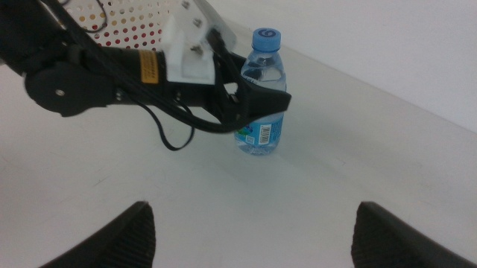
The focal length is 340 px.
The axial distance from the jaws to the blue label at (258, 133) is 11.5 in.
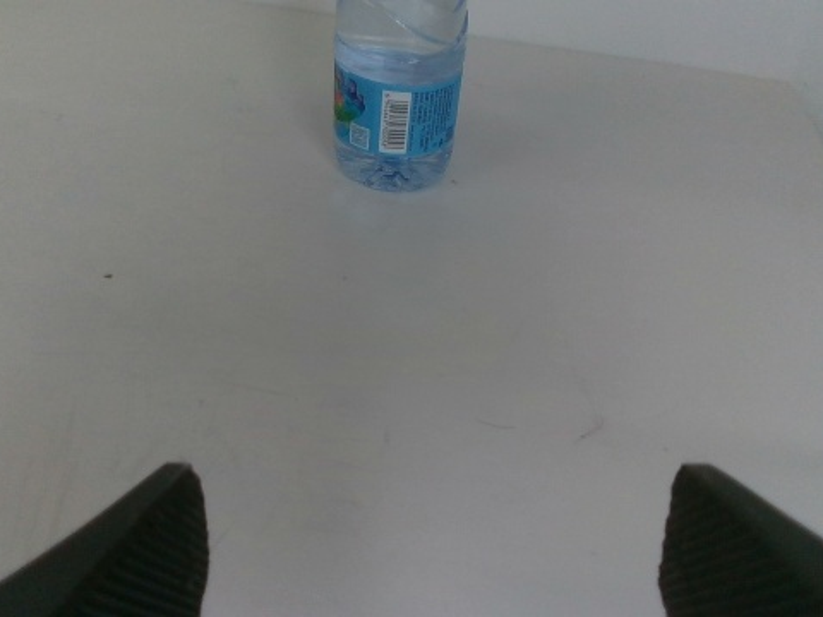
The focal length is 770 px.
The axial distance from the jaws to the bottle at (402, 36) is 11.1 in.
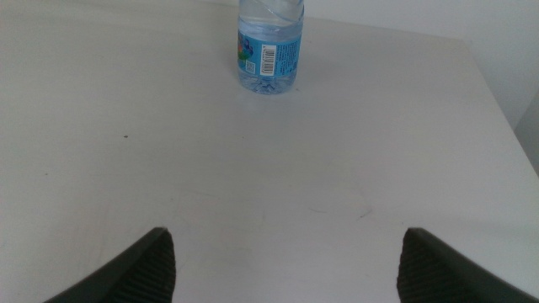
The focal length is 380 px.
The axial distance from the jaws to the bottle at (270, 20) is 11.0 in.
